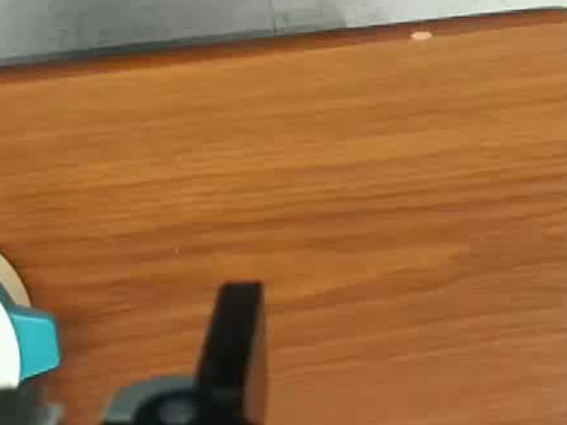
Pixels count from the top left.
Operator: Measure the surface at (x=179, y=120) to the surface at (x=99, y=172), straight line. (Unit: millimetres)
Robot: Somewhere around 52mm.
Operator: What depth does the camera see the surface at (x=99, y=172) at? (Unit: millimetres)
Robot: About 518mm.
Operator: i need the depth for the surface at (x=242, y=86)
(Unit: millimetres)
Robot: Around 511mm.
Operator: Work out how far the surface at (x=8, y=126) is from the surface at (x=549, y=270). (Unit: millimetres)
Robot: The distance is about 313mm.
Operator: How far from the camera would you say the surface at (x=315, y=58) is? (Unit: millimetres)
Robot: Roughly 509mm.
Operator: What's the spatial distance between the surface at (x=315, y=58) and the surface at (x=242, y=86)? (Unit: millimetres)
Robot: It's about 42mm.
Operator: Please report the distance between the lens and the surface at (x=549, y=270). (Unit: millimetres)
Robot: Roughly 546mm from the viewpoint.
